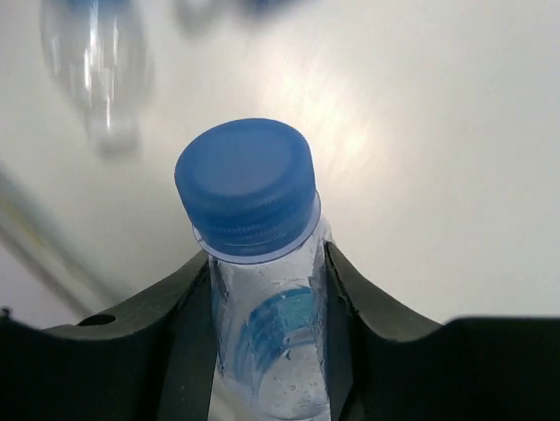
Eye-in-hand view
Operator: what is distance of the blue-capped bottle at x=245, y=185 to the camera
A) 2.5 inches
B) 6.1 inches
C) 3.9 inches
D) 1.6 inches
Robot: C
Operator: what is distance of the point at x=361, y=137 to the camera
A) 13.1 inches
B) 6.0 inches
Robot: A
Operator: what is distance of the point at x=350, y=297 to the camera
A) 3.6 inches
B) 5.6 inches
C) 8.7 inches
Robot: A
